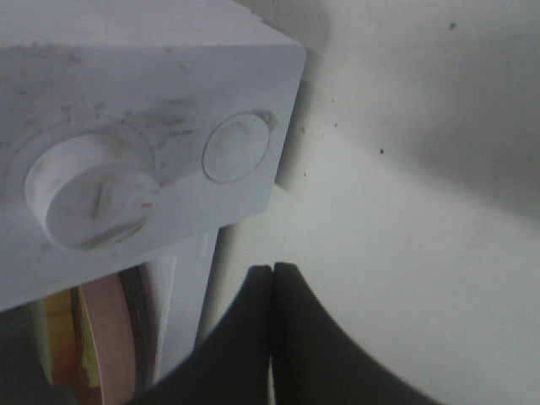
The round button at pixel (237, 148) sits 18.0 cm from the camera.
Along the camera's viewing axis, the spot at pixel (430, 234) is 17.1 cm out.
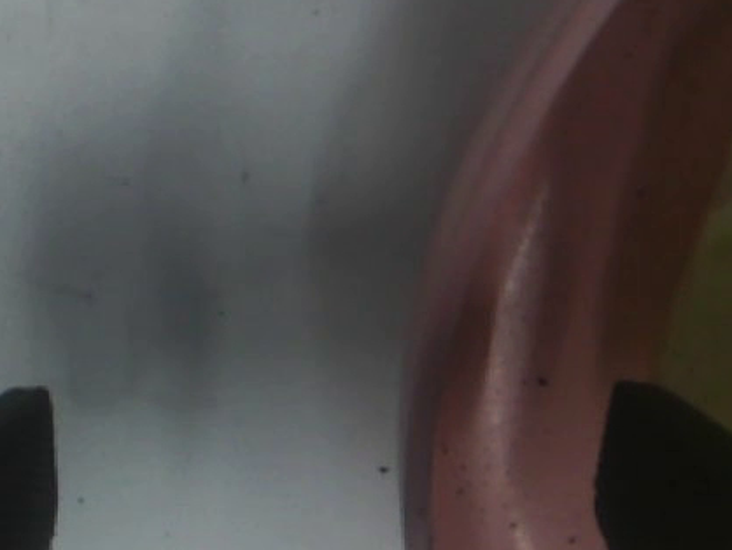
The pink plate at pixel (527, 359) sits 13.6 cm from the camera.
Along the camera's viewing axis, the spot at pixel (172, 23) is 12.1 cm out.
